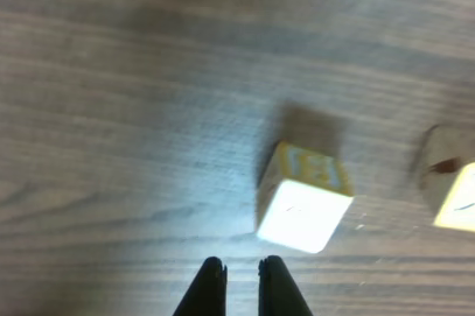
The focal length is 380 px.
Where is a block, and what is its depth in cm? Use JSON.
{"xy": [304, 199], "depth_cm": 14.1}
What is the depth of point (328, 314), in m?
0.222
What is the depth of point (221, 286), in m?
0.078
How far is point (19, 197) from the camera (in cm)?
19.0
